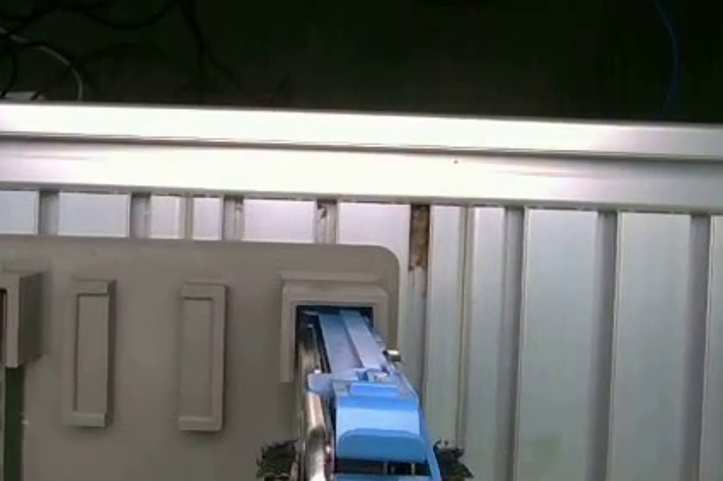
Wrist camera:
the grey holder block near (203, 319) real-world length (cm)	5.9
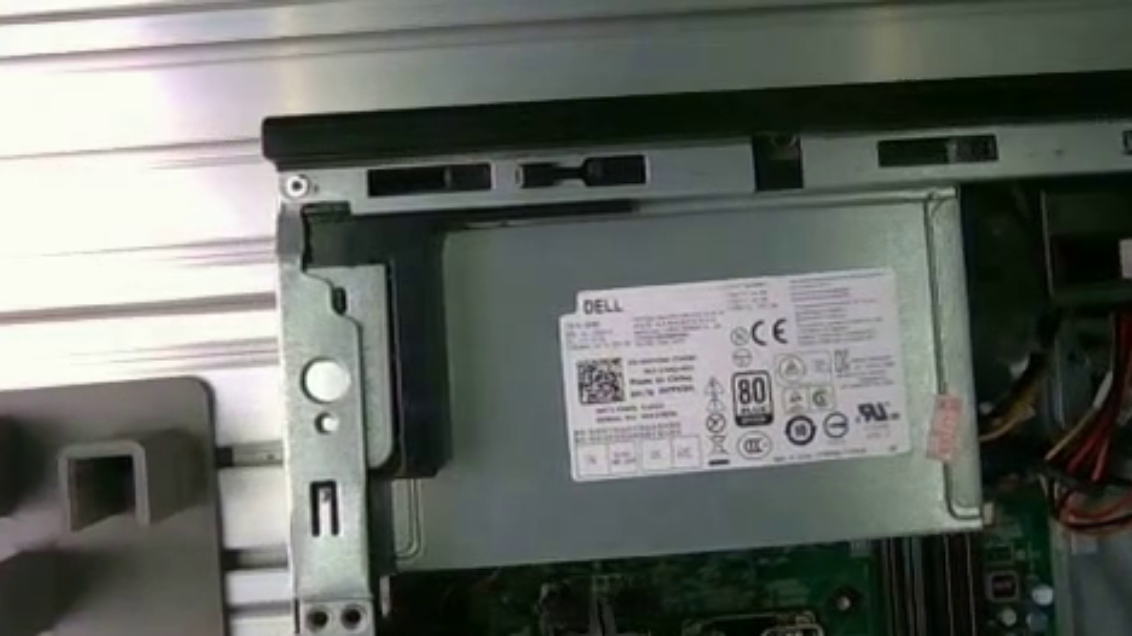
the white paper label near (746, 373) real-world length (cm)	7.7
